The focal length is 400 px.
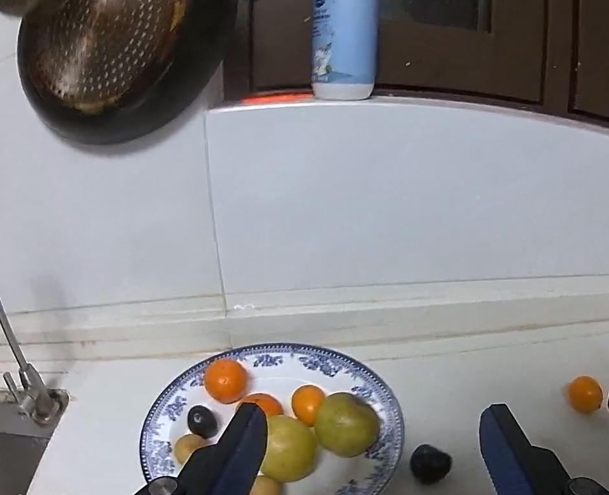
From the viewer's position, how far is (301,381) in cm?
36.0

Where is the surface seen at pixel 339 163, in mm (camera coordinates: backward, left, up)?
(-364, -31, 79)

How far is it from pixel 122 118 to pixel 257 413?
0.300 metres

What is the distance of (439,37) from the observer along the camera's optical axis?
1.243ft

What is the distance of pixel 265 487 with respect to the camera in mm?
230

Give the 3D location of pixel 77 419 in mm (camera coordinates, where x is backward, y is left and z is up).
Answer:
(-323, 237, -157)

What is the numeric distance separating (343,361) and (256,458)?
0.277 meters

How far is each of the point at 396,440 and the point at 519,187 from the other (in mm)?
285

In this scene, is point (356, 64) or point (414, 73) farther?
point (414, 73)

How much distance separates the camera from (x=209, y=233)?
385 millimetres

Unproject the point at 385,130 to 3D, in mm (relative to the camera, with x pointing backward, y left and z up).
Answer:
(-352, -72, 110)

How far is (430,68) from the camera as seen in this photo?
1.285ft

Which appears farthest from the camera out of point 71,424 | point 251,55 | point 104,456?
point 251,55

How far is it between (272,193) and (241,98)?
0.111 m

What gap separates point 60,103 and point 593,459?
556 mm

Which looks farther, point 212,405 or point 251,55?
point 251,55

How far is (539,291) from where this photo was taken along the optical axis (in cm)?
41.0

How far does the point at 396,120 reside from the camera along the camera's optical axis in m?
0.348

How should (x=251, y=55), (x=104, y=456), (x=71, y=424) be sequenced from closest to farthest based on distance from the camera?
1. (x=104, y=456)
2. (x=71, y=424)
3. (x=251, y=55)

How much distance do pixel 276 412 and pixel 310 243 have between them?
16.8 centimetres

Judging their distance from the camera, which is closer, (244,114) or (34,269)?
(244,114)

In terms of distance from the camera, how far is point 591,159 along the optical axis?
1.167ft

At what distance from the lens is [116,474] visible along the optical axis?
0.263m
